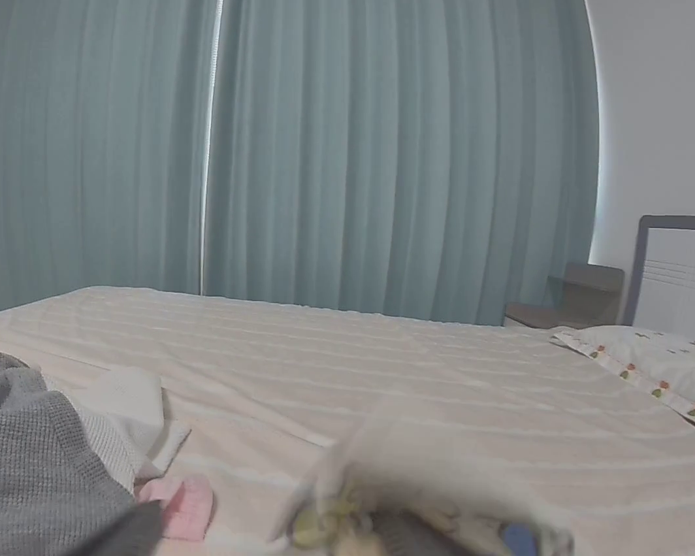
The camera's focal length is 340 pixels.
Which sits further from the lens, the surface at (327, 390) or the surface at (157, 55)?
surface at (157, 55)
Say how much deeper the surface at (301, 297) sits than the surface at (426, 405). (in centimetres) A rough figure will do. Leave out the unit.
89
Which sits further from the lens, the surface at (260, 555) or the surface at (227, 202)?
surface at (227, 202)
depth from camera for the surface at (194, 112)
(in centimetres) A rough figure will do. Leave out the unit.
124
